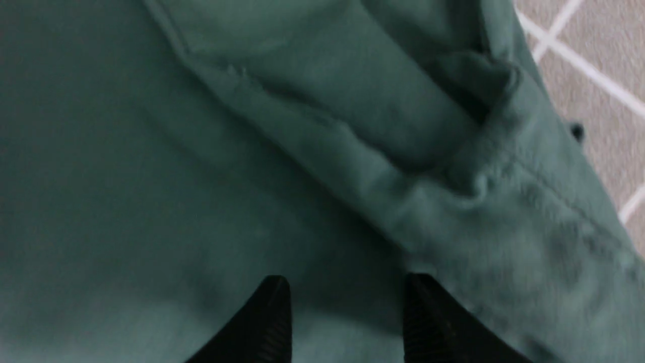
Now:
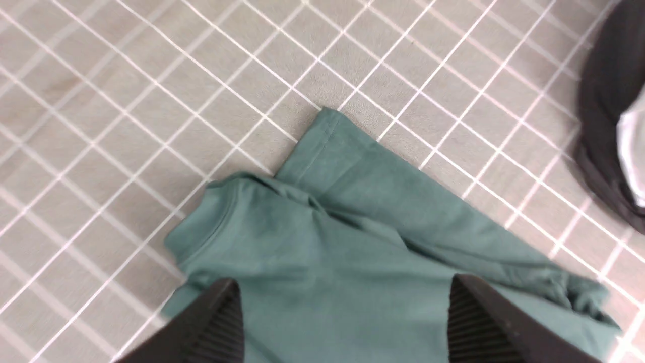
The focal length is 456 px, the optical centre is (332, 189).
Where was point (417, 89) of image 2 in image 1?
out of view
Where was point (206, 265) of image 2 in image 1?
out of view
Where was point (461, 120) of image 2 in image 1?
out of view
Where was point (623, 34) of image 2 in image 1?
out of view
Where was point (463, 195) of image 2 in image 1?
out of view
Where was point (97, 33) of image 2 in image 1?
out of view
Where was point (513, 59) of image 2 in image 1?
out of view
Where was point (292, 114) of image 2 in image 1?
out of view
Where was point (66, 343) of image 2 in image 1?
out of view
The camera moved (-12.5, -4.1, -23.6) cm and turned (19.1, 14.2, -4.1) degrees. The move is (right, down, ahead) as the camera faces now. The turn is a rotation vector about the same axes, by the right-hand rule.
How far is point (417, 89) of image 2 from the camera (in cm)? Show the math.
Match in image 1: out of view, so can't triangulate
Estimated depth ≈ 41.3 cm
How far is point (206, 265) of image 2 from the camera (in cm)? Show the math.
Match in image 1: out of view, so can't triangulate
Estimated depth ≈ 32.9 cm
